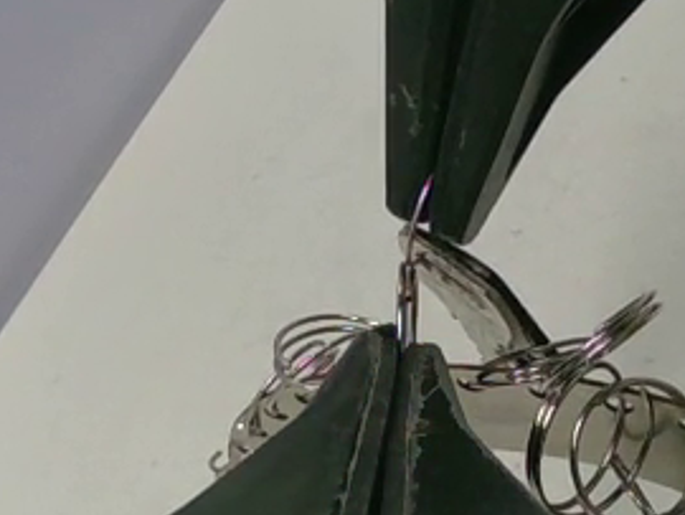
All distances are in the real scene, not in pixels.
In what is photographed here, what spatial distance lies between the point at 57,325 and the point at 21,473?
11.5 centimetres

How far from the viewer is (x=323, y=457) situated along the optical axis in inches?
3.83

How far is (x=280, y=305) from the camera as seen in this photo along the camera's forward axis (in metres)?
0.575

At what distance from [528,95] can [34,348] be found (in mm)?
598

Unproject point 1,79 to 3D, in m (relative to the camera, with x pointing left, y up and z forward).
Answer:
(0.243, 0.128, 0.738)

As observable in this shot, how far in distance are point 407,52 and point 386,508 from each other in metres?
0.069

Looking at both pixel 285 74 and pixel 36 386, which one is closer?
pixel 36 386

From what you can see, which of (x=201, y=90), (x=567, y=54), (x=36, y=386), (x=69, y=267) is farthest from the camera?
(x=201, y=90)

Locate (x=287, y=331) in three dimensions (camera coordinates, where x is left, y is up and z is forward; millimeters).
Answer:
(28, -39, 543)

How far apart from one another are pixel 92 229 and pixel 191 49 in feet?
0.695

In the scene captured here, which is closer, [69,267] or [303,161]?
[303,161]

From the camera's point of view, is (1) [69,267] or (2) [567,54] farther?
(1) [69,267]

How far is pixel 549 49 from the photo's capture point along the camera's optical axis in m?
0.131

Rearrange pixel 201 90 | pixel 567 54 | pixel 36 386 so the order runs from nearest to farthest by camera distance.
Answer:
pixel 567 54 < pixel 36 386 < pixel 201 90

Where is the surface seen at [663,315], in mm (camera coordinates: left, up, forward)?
(-142, -26, 430)

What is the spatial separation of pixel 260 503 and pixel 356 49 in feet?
2.137

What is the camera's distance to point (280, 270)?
597 mm

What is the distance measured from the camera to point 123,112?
2.692 ft

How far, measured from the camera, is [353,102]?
2.200ft

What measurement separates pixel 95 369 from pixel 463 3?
53.7cm

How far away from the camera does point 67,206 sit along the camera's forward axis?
781 mm

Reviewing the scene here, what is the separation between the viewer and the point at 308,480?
0.300ft

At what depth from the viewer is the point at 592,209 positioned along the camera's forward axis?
0.493m
